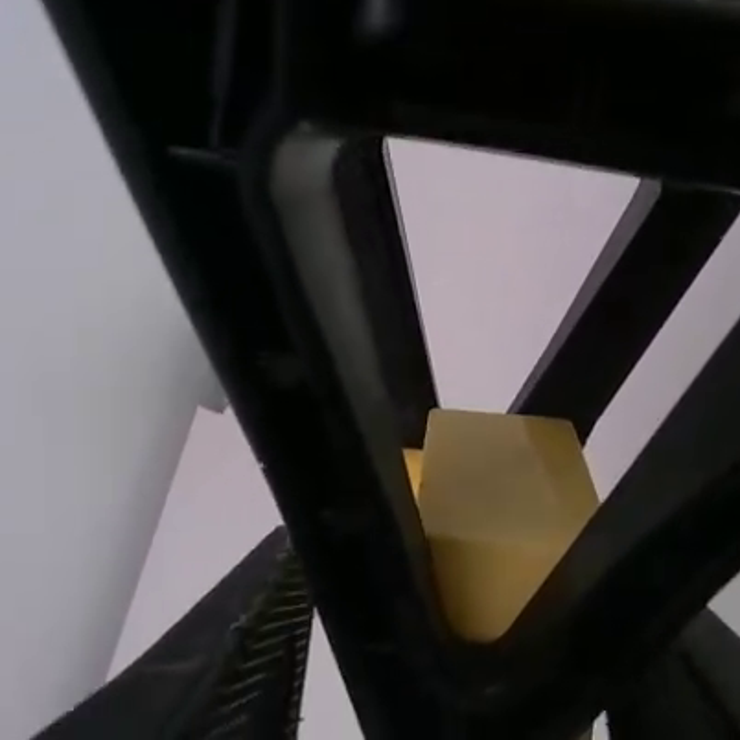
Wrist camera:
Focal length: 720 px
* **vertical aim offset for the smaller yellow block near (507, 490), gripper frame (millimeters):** up by 21
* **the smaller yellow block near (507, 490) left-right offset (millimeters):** right by 6
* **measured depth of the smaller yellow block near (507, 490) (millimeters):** 77
